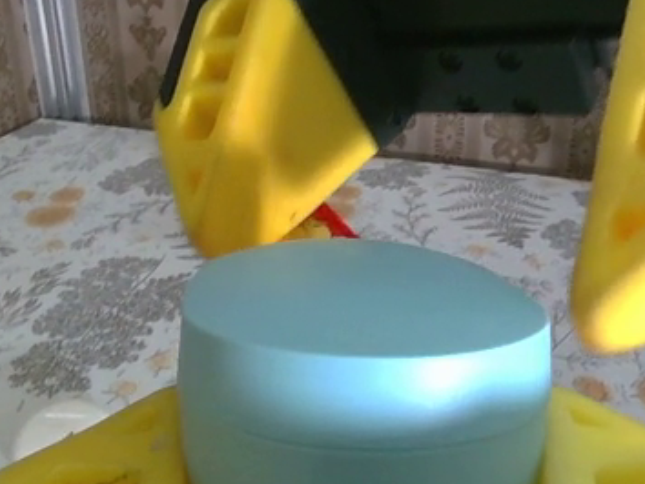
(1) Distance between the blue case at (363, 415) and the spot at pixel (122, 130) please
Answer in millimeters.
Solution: 788
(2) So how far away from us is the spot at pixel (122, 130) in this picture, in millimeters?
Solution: 801
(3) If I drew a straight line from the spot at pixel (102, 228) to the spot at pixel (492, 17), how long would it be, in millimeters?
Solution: 486
